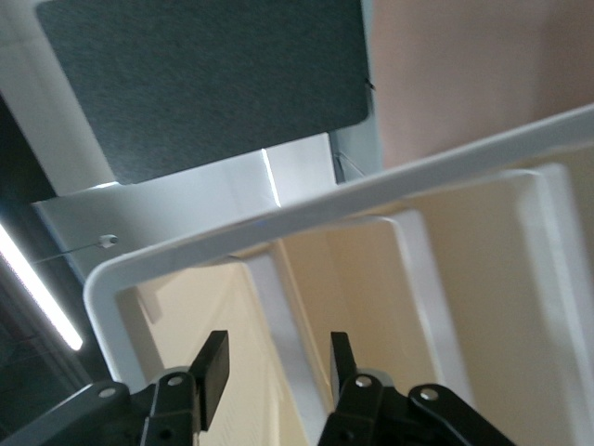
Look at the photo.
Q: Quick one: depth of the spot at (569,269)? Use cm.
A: approx. 16.1 centimetres
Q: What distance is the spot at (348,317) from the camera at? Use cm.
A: approx. 27.6 centimetres
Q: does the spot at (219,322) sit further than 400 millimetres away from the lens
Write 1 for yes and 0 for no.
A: 0
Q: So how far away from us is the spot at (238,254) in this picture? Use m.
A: approx. 0.149 metres
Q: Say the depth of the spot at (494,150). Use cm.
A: approx. 15.0 centimetres
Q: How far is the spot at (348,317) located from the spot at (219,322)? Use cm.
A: approx. 9.9 centimetres
